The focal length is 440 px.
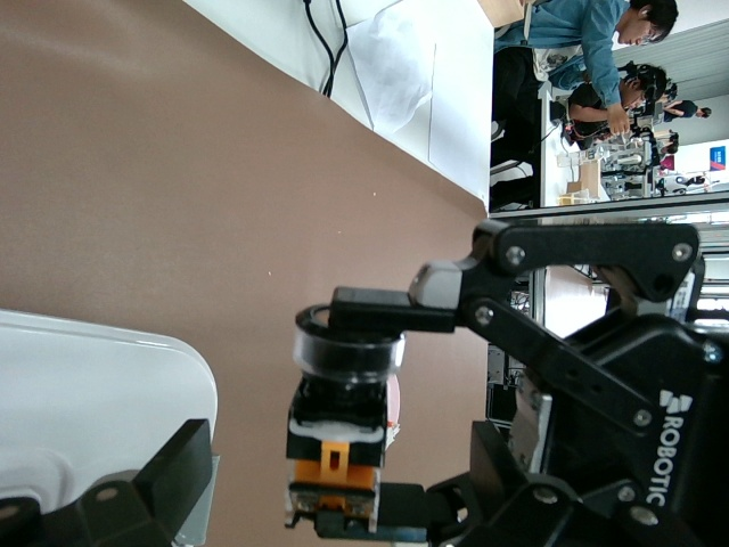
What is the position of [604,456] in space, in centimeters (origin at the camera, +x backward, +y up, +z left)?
(-15.6, -6.3, -8.4)

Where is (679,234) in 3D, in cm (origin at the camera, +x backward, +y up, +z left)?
(-15.6, 1.6, -11.1)

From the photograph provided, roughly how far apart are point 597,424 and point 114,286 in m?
0.43

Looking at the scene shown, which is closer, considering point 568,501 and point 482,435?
point 568,501

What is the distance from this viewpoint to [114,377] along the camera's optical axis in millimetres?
287

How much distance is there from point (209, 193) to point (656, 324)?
0.48m

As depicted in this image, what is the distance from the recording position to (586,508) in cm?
10.6

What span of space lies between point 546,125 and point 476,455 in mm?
2108

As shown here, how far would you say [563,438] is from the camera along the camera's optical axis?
0.15 meters

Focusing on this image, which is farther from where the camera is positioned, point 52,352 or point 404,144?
point 404,144

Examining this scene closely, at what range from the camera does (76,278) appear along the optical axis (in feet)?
1.33

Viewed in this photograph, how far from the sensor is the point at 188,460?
0.438 ft

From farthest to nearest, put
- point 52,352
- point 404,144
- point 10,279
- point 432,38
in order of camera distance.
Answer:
1. point 432,38
2. point 404,144
3. point 10,279
4. point 52,352

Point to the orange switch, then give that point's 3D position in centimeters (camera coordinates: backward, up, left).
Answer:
[334,472], at (-14.4, -6.4, 1.1)

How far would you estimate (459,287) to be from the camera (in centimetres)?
15.1

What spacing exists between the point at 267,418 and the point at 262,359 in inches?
3.19

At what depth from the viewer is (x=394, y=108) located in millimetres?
869

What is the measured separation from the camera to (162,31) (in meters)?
0.47
